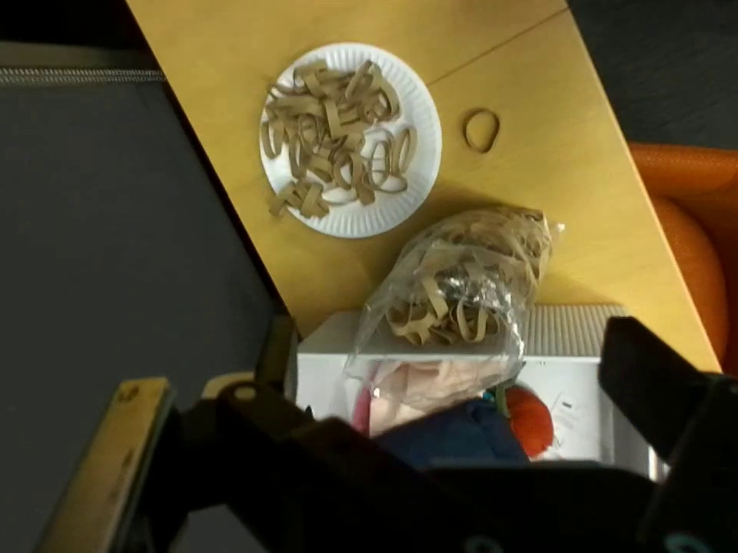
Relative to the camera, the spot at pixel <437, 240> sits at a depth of 516 millimetres.
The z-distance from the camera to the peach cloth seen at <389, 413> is 674 millimetres.
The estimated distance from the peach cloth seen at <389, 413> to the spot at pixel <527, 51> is 428 millimetres.
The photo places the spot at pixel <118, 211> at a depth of 631 millimetres.
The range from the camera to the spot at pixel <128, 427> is 98 millimetres.
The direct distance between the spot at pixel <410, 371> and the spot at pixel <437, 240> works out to 167 millimetres.
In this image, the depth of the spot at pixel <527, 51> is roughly 588 millimetres.
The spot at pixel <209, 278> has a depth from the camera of 717 millimetres.
